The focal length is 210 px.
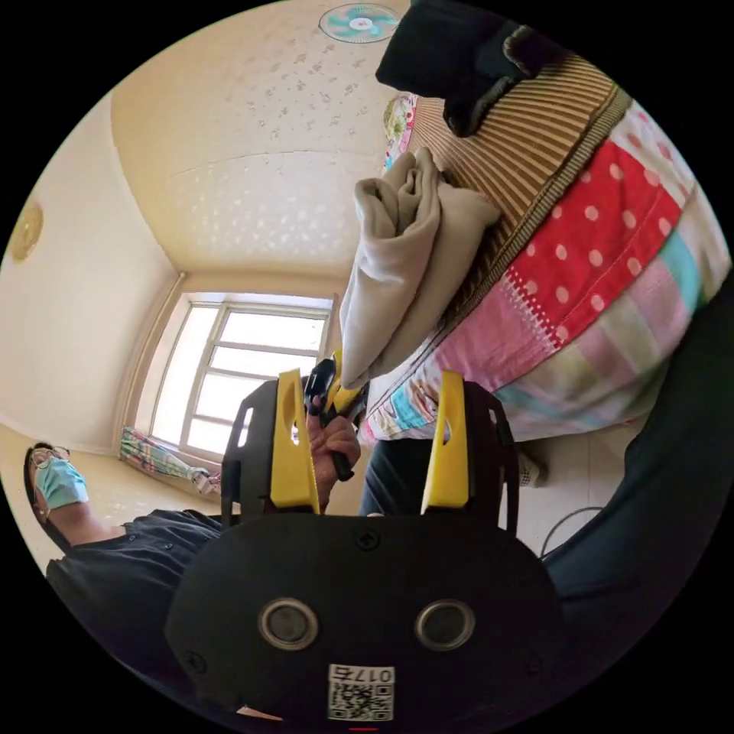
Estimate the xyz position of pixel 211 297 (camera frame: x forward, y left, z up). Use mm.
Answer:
(2371, 2154, 1068)

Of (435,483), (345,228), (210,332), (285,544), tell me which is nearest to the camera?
(285,544)

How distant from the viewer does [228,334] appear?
7.720 feet

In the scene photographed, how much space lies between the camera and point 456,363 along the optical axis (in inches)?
8.84

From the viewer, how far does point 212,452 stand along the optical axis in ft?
5.908

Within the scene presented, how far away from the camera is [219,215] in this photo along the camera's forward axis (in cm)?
161.4

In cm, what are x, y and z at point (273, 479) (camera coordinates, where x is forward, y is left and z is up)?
(6.4, 3.2, -3.5)

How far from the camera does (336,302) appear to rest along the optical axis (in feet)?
7.665

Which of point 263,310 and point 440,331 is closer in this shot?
point 440,331

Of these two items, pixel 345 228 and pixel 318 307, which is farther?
pixel 318 307

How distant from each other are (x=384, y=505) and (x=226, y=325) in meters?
2.845

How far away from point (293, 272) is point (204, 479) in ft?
8.071

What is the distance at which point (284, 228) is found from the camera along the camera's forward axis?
1.844m

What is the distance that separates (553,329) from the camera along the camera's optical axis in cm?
11.9

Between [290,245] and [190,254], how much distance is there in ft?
5.271

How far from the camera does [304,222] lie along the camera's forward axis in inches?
69.51

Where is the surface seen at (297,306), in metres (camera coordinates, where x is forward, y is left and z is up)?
(2.497, 0.879, 0.852)

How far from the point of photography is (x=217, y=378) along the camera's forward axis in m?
2.125

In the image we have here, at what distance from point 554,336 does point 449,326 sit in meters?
0.114

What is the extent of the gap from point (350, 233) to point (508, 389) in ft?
7.255

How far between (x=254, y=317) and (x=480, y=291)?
2.844 m

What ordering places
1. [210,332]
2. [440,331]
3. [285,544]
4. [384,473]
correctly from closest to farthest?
[285,544]
[440,331]
[384,473]
[210,332]

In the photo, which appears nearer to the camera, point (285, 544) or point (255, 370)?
point (285, 544)
